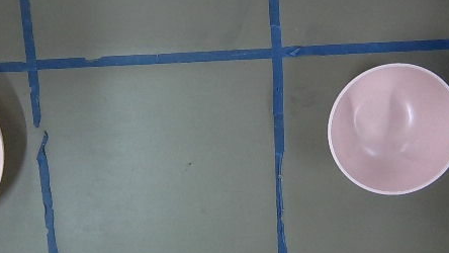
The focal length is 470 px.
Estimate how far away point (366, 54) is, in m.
0.458
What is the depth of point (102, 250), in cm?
49.3
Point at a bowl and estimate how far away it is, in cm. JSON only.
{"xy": [395, 130], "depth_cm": 46.5}
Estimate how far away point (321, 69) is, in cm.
46.1
